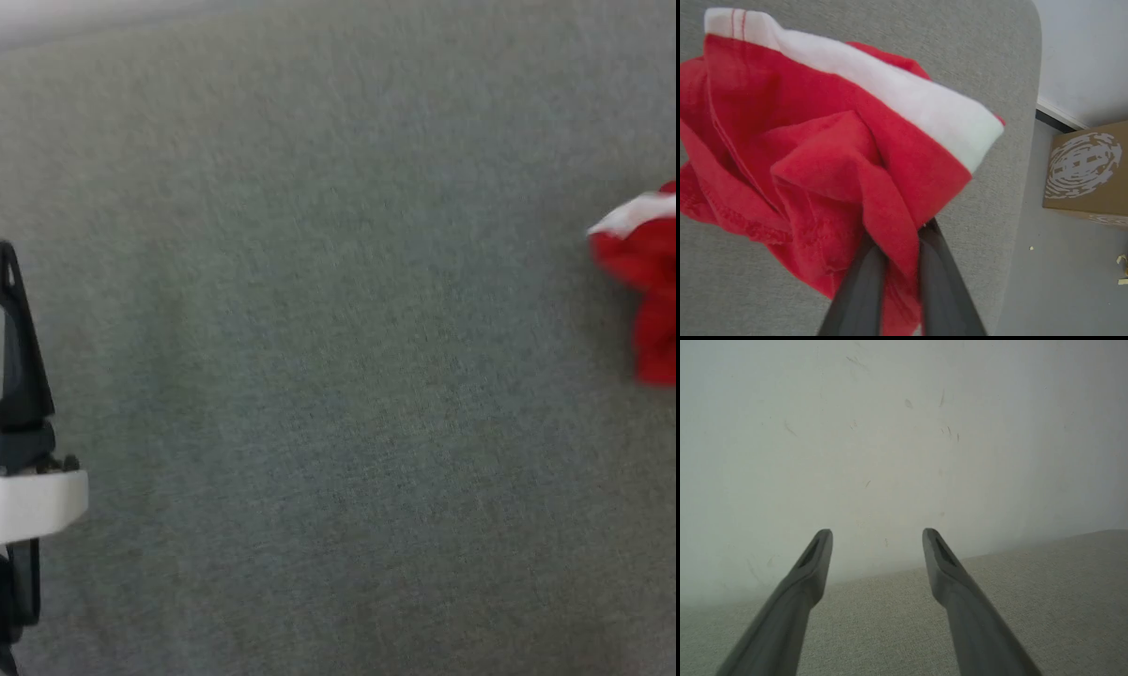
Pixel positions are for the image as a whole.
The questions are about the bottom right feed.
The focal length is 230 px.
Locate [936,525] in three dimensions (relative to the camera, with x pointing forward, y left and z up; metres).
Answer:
(0.512, -0.071, -0.037)

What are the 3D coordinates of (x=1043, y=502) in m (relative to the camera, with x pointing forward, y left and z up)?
(0.592, -0.348, 0.012)

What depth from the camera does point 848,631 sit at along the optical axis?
26.4 centimetres

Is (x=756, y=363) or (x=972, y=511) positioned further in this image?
(x=972, y=511)

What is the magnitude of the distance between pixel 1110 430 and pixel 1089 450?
7.5cm

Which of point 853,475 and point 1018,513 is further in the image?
point 1018,513

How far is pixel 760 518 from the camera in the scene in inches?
15.45

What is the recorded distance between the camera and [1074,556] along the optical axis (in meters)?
0.41

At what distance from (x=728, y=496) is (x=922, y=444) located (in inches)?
14.04

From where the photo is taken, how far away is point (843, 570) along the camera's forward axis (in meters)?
0.48

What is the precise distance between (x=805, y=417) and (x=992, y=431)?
1.179 ft

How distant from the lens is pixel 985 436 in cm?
47.1

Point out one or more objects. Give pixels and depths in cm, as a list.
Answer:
- pale scuffed wall [887, 433]: 40.9 cm

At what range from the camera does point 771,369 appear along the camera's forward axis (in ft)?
1.06

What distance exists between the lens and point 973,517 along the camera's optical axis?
537 mm

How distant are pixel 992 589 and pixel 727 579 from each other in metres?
0.47

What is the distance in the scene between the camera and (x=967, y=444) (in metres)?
0.47

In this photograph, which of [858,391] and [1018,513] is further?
[1018,513]
